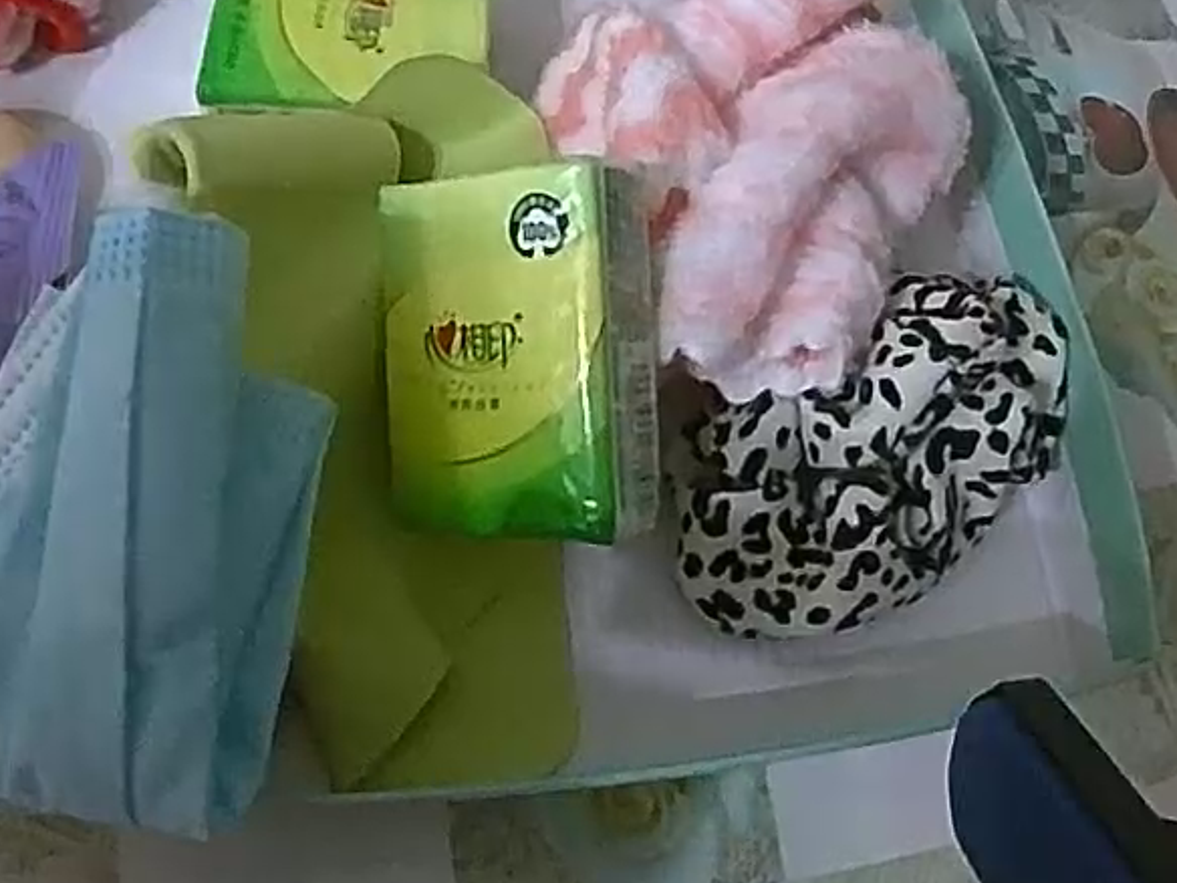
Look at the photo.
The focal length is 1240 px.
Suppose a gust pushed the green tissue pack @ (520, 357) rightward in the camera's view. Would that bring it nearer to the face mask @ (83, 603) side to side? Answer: no
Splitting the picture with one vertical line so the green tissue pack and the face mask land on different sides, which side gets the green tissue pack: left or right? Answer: right
